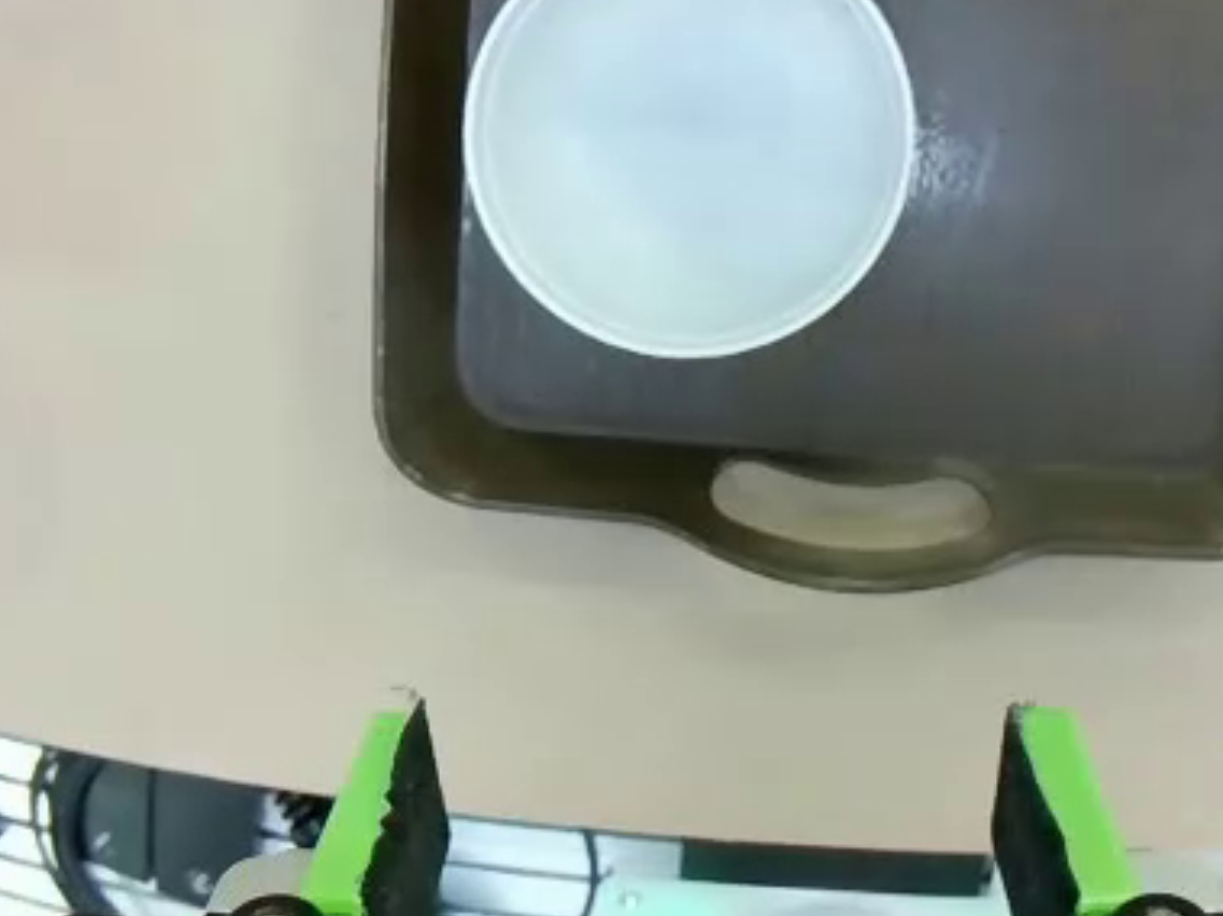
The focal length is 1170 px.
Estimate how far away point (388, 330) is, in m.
0.333
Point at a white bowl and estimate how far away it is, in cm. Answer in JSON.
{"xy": [692, 108], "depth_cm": 33.0}
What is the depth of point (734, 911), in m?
0.556
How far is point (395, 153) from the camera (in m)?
0.321
